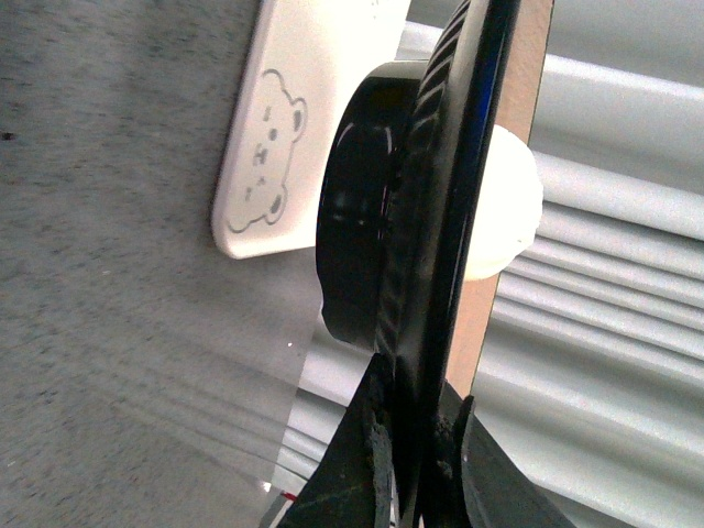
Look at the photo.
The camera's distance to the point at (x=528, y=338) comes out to 57.3 centimetres.
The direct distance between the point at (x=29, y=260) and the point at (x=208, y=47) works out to 13.7 centimetres.
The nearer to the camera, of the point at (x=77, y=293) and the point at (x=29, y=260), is the point at (x=29, y=260).
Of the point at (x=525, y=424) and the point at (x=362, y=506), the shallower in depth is the point at (x=362, y=506).
